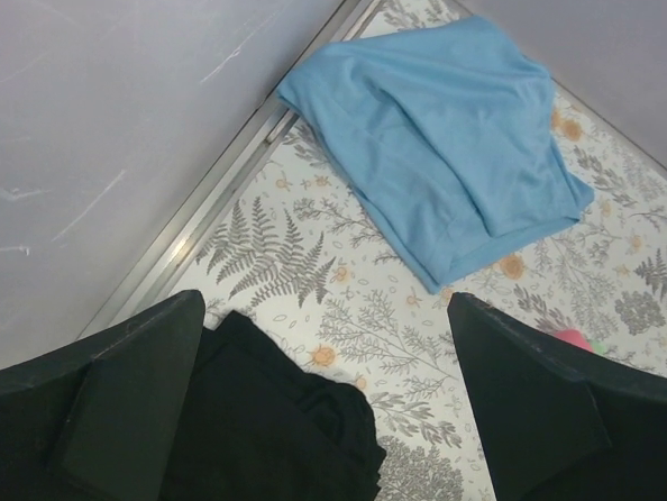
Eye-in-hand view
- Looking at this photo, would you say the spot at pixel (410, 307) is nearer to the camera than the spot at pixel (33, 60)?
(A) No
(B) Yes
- A
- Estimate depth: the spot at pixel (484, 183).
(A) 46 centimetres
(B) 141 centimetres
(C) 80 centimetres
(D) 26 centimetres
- A
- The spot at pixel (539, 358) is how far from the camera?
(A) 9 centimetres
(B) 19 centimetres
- A
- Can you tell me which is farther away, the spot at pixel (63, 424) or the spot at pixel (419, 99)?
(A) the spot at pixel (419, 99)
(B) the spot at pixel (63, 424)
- A
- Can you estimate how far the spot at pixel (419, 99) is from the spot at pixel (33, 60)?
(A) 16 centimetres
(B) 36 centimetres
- B
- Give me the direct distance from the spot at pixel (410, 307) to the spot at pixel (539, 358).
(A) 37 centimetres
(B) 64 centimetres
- A
